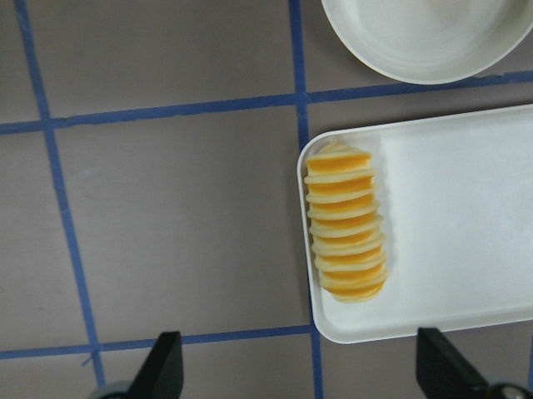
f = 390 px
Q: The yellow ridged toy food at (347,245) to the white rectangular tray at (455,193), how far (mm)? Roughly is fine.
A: around 123 millimeters
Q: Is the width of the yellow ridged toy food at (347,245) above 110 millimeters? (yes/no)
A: no
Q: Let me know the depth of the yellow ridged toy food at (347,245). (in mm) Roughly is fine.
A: around 346 millimeters
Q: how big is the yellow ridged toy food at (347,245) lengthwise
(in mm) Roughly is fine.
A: around 150 millimeters
